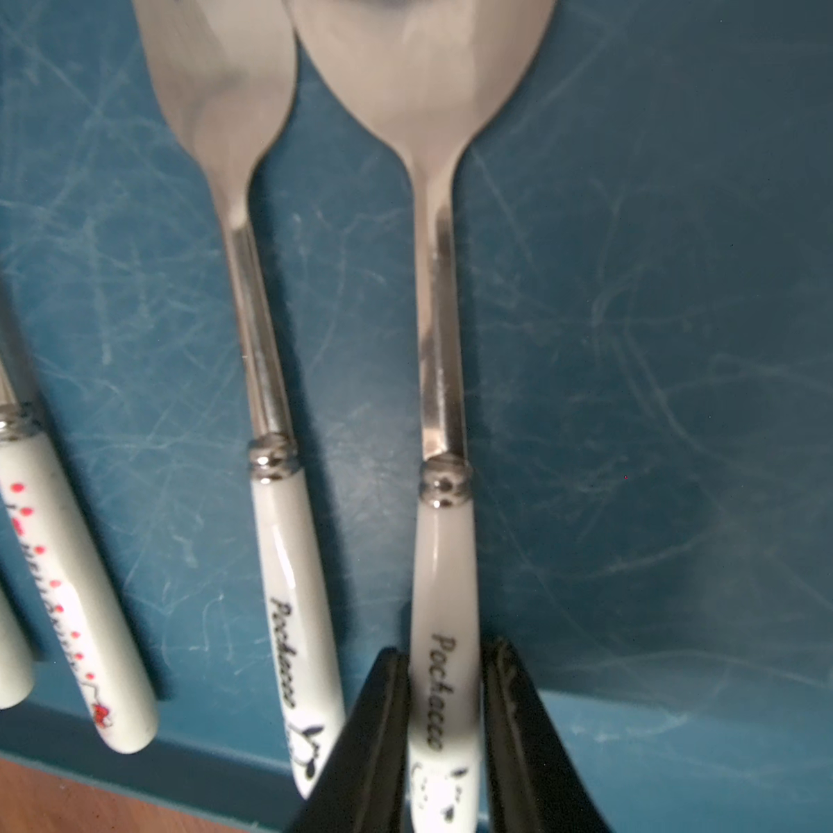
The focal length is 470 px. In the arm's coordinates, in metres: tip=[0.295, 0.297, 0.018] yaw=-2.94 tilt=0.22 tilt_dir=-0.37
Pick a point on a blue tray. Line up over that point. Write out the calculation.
Blue tray: pixel (798, 215)
Going straight down, the gripper lands at: (457, 677)
Error right in the image ≈ 0.044 m
Error up in the image ≈ 0.082 m
Image right, in the arm's axes = (cos(yaw), sin(yaw)) = (cos(-2.94), sin(-2.94)) = (-0.980, -0.200)
Image up, in the arm's axes = (-sin(yaw), cos(yaw)) = (0.200, -0.980)
Move = error right * image right + error up * image up = 0.044 * (-0.980, -0.200) + 0.082 * (0.200, -0.980) = (-0.027, -0.089) m
Target = tip + move = (0.295, 0.297) + (-0.027, -0.089) = (0.268, 0.208) m
Length of the move = sqrt((-0.027)^2 + (-0.089)^2) = 0.093 m
Lined up before the move (within 0.02 m)? 0.093 >= 0.02, so no
